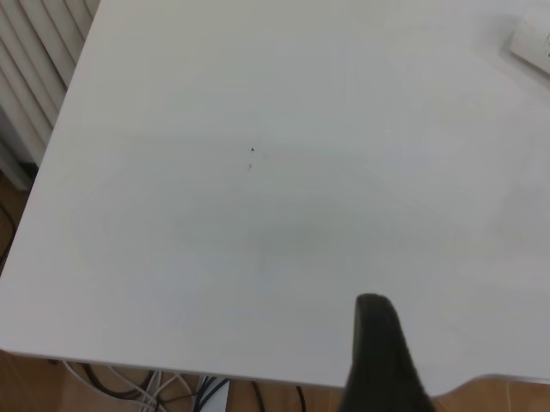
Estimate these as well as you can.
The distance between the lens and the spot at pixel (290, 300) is 0.479 m.
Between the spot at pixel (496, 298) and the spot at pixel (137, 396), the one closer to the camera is the spot at pixel (496, 298).
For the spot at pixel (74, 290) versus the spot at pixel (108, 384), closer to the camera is the spot at pixel (74, 290).
